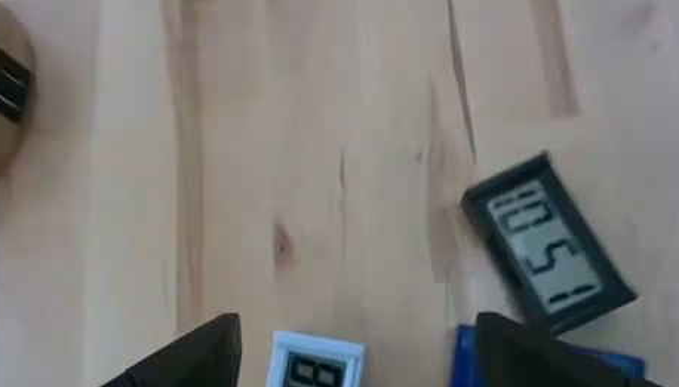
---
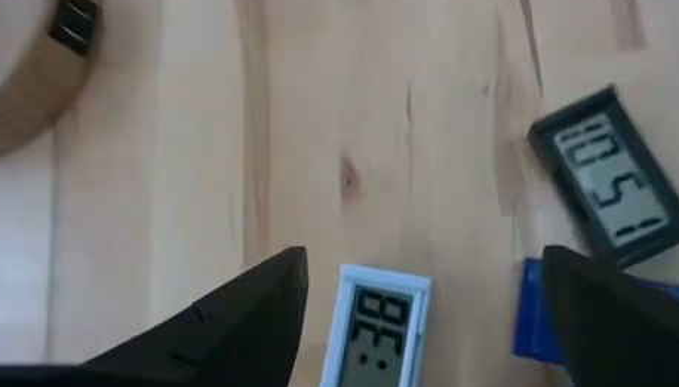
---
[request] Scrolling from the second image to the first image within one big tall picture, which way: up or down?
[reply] Up
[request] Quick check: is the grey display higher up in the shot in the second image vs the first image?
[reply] Yes
